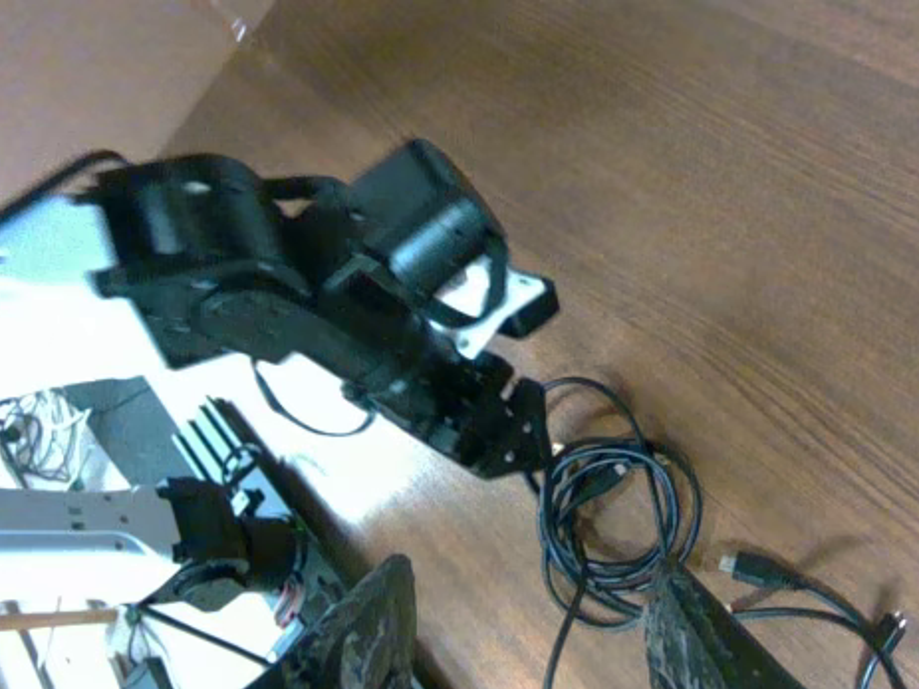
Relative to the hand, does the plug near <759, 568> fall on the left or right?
right
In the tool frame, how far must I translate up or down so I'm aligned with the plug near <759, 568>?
down: 9.7 inches
